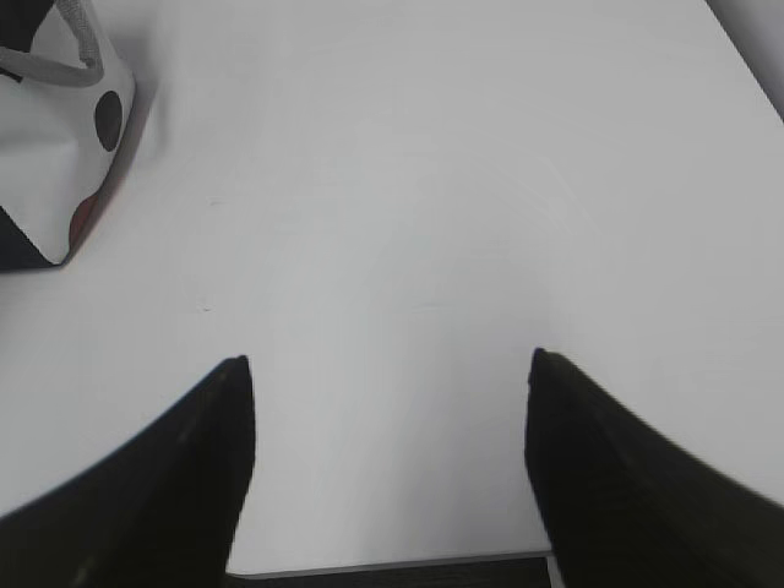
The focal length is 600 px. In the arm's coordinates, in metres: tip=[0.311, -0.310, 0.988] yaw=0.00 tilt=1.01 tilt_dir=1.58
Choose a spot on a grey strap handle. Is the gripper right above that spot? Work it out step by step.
Grey strap handle: pixel (22, 64)
Going straight down, the gripper lands at: (391, 562)
Gap right in the image ≈ -0.221 m
Gap up in the image ≈ 0.271 m
Image right, in the arm's axes = (cos(yaw), sin(yaw)) = (cos(0.00), sin(0.00)) = (1.000, 0.000)
Image up, in the arm's axes = (-sin(yaw), cos(yaw)) = (0.000, 1.000)
Move = gap right × image right + gap up × image up = -0.221 × (1.000, 0.000) + 0.271 × (0.000, 1.000) = (-0.221, 0.271) m
Target = tip + move = (0.311, -0.310) + (-0.221, 0.271) = (0.090, -0.039) m
Distance to move = √((-0.221)² + 0.271²) = 0.350 m
Lined up (within 0.02 m)? 0.350 ≥ 0.02, so no
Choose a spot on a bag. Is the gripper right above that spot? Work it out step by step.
Bag: pixel (66, 86)
Going straight down, the gripper lands at: (391, 562)
Gap right in the image ≈ -0.209 m
Gap up in the image ≈ 0.283 m
Image right, in the arm's axes = (cos(yaw), sin(yaw)) = (cos(0.00), sin(0.00)) = (1.000, 0.000)
Image up, in the arm's axes = (-sin(yaw), cos(yaw)) = (0.000, 1.000)
Move = gap right × image right + gap up × image up = -0.209 × (1.000, 0.000) + 0.283 × (0.000, 1.000) = (-0.209, 0.283) m
Target = tip + move = (0.311, -0.310) + (-0.209, 0.283) = (0.102, -0.027) m
Distance to move = √((-0.209)² + 0.283²) = 0.352 m
Lined up (within 0.02 m)? 0.352 ≥ 0.02, so no
